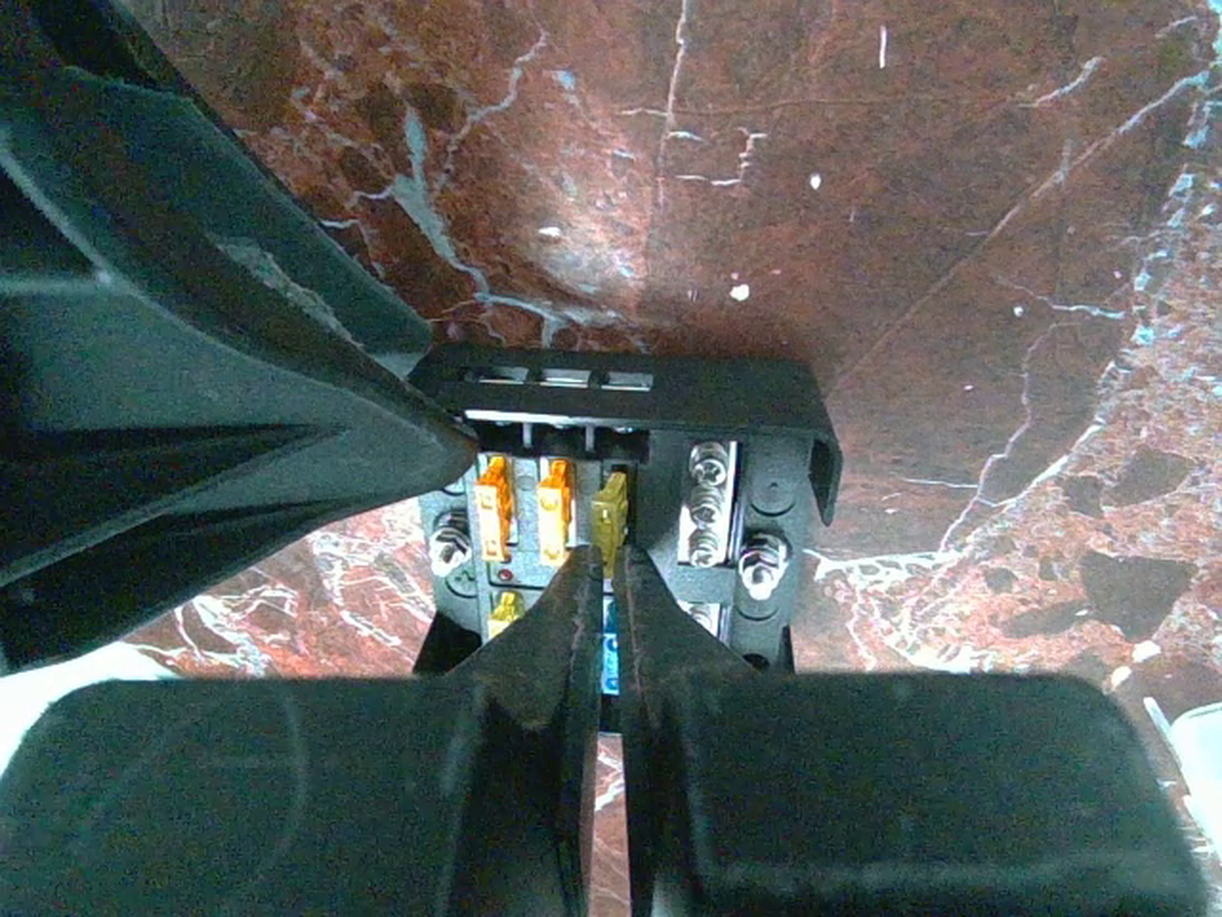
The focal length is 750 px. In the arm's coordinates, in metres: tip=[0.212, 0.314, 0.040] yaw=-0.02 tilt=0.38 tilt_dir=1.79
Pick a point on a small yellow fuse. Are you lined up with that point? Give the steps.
Small yellow fuse: at (613, 497)
Going straight down, the gripper lands at: (605, 475)
Gap right in the picture ~ 0.005 m
Gap up in the picture ~ 0.013 m (measured in the arm's xy plane; from this camera angle, the point appears below the landing spot)
Picture right, in the arm's axes = (cos(yaw), sin(yaw)) = (cos(-0.02), sin(-0.02)) = (1.000, -0.020)
Picture up, in the arm's axes = (-sin(yaw), cos(yaw)) = (0.020, 1.000)
Move = gap right * picture right + gap up * picture up = 0.005 * (1.000, -0.020) + 0.013 * (0.020, 1.000) = (0.005, 0.013) m
Target = tip + move = (0.212, 0.314) + (0.005, 0.013) = (0.217, 0.327) m
Length of the move = sqrt(0.005**2 + 0.013**2) = 0.014 m
Lined up (within 0.02 m)? 0.014 < 0.02, so yes
